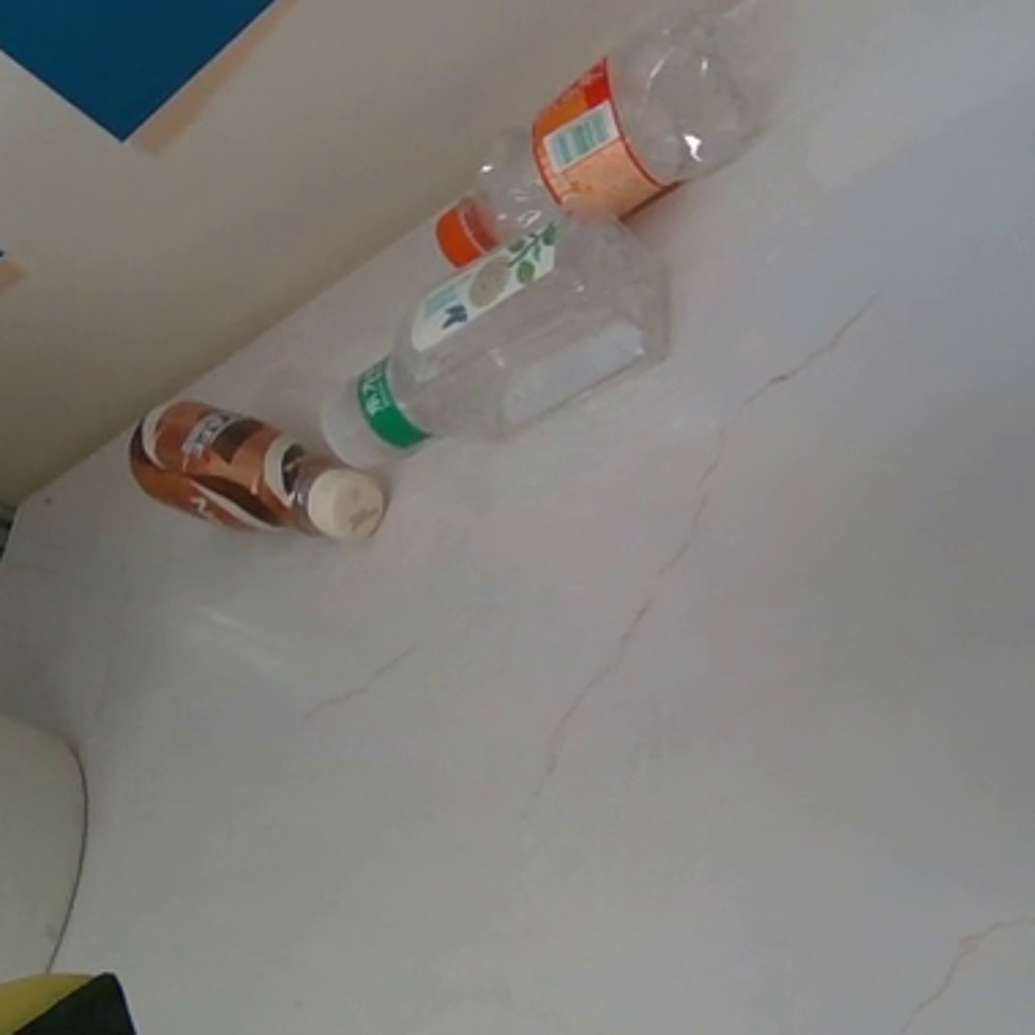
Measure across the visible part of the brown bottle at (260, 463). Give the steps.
Physical size ≈ 5.1 cm
Endpoints: (240, 527), (272, 429)
Size in pixels = √((272 − 240)² + (527 − 429)²) = 103 px
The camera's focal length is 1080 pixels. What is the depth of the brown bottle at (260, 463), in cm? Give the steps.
Depth = focal length × physical size / size in pixels = 1080 × 5.1 / 103 = 53.5 cm
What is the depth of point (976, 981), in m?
0.268
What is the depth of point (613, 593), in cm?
39.8
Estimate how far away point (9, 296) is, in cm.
65.8
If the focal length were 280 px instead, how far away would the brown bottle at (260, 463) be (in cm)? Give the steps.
Depth = focal length × physical size / size in pixels = 280 × 5.1 / 103 = 13.9 cm
